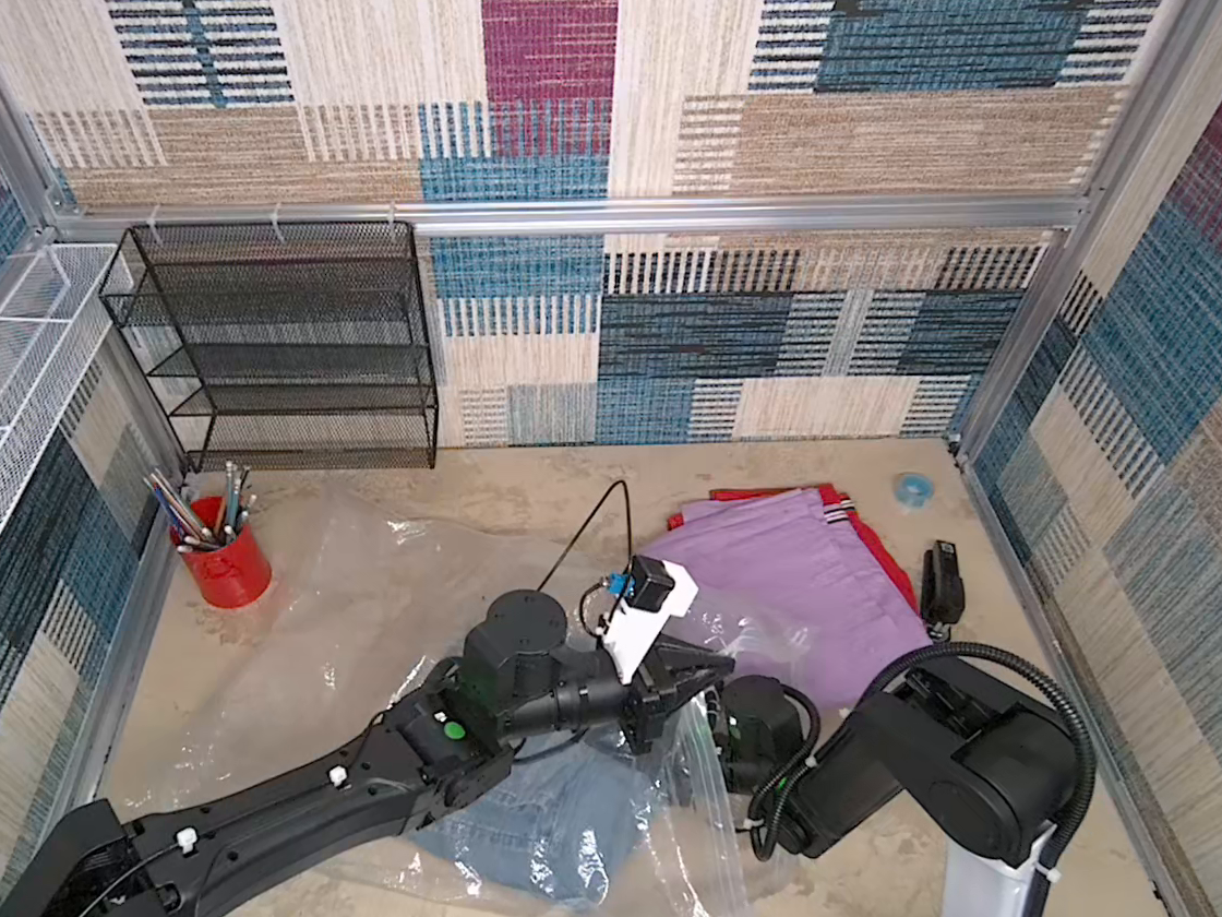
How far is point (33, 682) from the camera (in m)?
0.917
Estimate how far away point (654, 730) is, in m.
0.623
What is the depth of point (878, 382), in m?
1.185
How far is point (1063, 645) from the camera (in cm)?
106.3
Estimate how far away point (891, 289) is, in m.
1.071
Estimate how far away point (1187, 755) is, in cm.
86.0
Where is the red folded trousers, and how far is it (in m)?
(833, 500), 1.100 m
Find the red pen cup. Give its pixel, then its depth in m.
(230, 571), 1.015 m
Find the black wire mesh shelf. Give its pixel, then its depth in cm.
(278, 344), 111.8 cm
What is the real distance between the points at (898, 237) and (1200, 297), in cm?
31.7
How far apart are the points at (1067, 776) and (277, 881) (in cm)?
49.1
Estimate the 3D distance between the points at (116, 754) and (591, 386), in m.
0.770
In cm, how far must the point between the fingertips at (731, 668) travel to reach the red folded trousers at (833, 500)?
50.5
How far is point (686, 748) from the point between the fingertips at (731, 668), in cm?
8.0
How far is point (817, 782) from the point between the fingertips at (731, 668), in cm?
12.9
